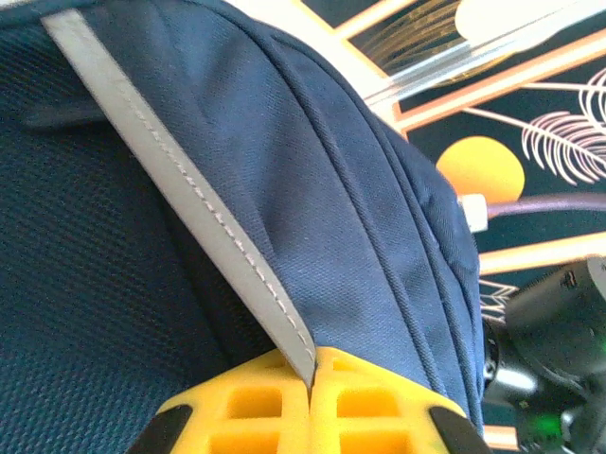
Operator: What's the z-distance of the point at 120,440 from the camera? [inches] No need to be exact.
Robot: 3
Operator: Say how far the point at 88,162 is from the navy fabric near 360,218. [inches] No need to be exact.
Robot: 3
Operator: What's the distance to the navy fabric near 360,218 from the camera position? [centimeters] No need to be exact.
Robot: 12
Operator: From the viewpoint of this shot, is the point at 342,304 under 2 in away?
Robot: No
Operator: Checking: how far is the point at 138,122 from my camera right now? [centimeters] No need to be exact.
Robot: 7
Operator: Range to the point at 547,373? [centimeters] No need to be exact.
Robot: 22
